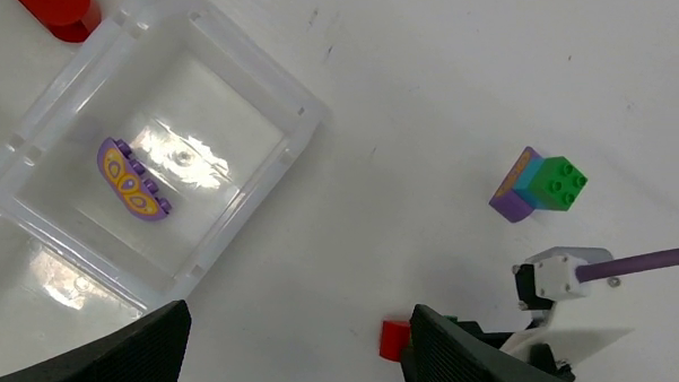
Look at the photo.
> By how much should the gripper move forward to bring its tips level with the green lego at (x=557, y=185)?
18.4 centimeters
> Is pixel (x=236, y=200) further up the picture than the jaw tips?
yes
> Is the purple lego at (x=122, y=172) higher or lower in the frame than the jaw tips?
higher
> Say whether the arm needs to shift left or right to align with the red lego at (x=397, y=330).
right
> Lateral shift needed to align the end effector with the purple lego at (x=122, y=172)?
left by 12.6 centimeters
